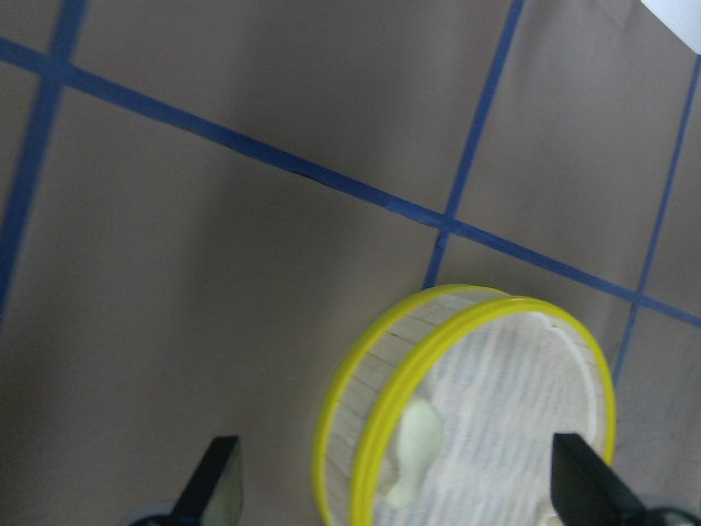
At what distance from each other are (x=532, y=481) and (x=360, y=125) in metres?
0.29

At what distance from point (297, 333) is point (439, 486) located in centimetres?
14.8

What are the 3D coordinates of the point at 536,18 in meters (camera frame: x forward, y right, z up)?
(0.370, 0.132, 0.179)

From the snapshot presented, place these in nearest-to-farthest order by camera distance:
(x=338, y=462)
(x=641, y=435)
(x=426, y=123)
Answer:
(x=338, y=462) → (x=426, y=123) → (x=641, y=435)

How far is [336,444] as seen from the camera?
30.1cm

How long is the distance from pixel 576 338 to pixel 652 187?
207 millimetres

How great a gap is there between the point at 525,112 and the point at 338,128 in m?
0.16

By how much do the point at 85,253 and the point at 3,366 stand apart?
0.06 m

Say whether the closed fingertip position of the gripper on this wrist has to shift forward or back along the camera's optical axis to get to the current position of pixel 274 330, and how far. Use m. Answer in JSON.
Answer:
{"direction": "forward", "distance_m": 0.142}

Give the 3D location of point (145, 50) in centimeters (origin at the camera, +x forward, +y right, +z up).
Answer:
(25.0, -10.4, 10.4)

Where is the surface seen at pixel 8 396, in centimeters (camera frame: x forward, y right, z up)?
(24.1, -16.6, -6.4)

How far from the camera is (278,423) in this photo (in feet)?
1.02

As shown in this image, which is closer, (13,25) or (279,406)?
(13,25)

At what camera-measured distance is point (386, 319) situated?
0.33 metres

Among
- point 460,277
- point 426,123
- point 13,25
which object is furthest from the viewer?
point 460,277

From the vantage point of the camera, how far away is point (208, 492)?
115 mm

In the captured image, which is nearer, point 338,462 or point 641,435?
point 338,462

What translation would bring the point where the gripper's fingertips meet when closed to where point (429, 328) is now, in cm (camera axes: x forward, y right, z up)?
(13.9, 3.2, 1.9)

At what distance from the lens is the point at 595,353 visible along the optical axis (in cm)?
34.9

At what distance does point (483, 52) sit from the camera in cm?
35.0

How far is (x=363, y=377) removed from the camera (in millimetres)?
304

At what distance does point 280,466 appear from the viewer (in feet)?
1.04

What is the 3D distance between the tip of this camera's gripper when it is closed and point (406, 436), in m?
0.17

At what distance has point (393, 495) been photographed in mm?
324

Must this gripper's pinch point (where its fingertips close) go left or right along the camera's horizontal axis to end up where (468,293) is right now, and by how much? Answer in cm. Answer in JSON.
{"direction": "right", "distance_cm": 6.4}

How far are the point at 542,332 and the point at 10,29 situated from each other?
0.36 m

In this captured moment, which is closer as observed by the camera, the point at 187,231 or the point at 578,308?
the point at 187,231
